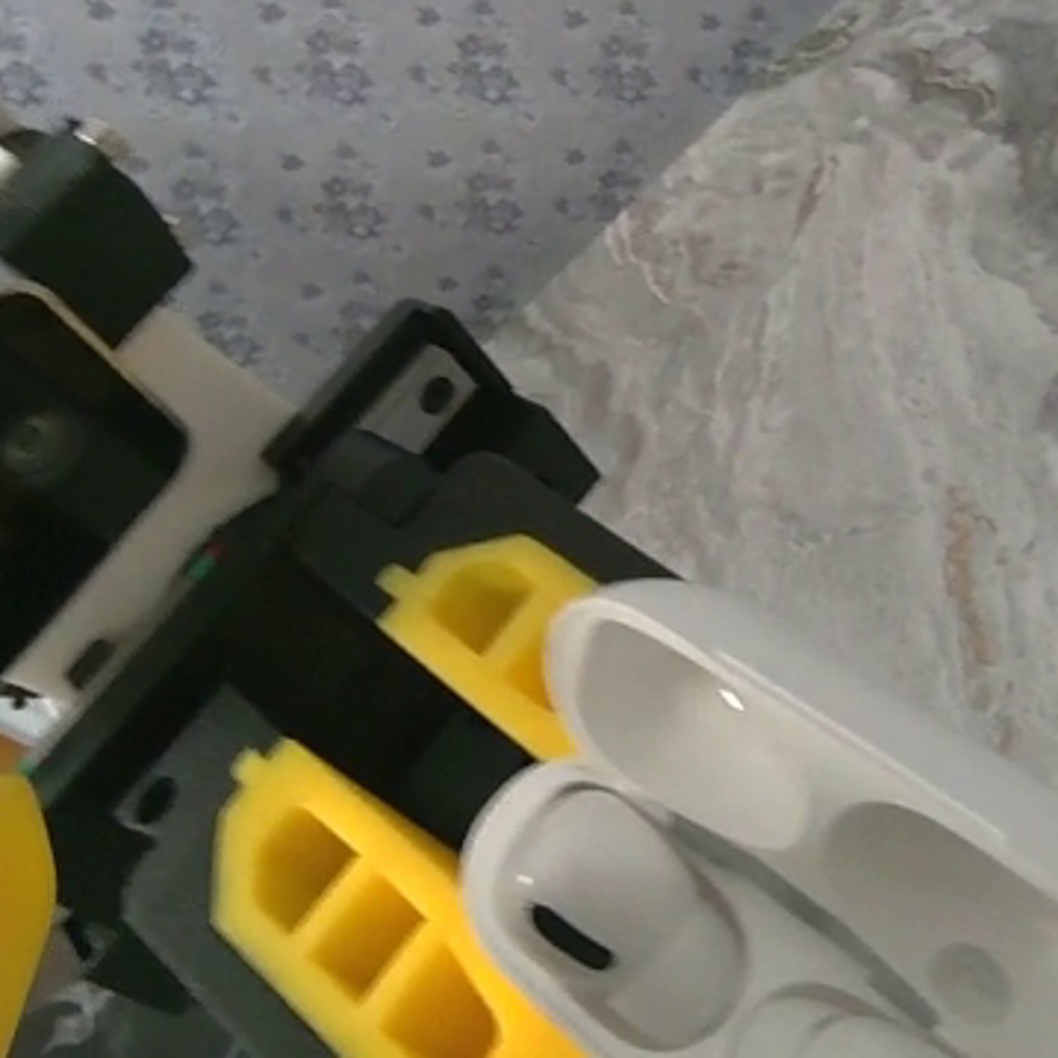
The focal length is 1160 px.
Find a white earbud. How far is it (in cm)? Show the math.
Location: (605, 903)
Endpoints: (531, 828), (721, 1017)
Size in pixels = √((721 - 531)² + (1017 - 828)²) = 268 px
True size ≈ 2.4 cm
Distance = focal length · true size / size in pixels = 1160 · 2.4 / 268 = 10.4 cm
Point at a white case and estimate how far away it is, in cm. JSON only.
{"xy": [859, 835], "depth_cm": 8.8}
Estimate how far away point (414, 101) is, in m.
0.676
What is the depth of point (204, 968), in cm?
12.3
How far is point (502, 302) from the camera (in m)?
0.766
